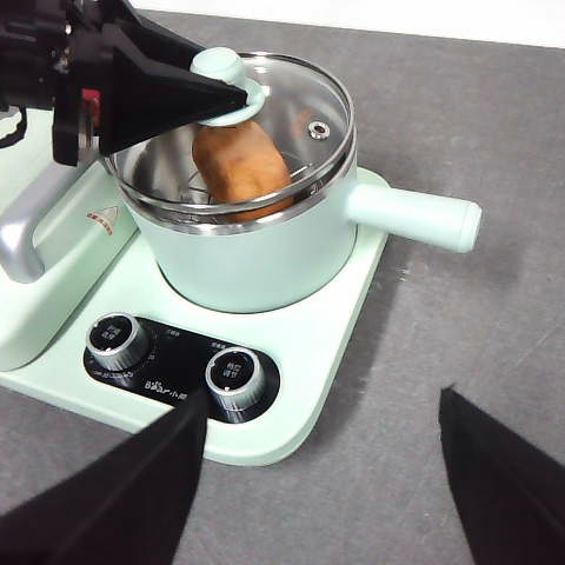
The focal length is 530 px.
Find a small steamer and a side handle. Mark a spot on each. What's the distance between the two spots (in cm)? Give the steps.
Small steamer: at (253, 252), depth ≈ 31.6 cm
Side handle: at (417, 217), depth ≈ 32.5 cm
Difference in the image plane ≈ 10.2 cm
Depth difference = 32.5 − 31.6 = 0.9 cm
Straight-line distance = √(difference in the image plane² + depth difference²) = √(10.2² + 0.9²) = 10.2 cm
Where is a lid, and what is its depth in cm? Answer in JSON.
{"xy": [288, 106], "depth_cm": 36.7}
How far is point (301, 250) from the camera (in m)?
0.33
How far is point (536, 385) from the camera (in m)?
0.38
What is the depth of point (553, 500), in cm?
7.6
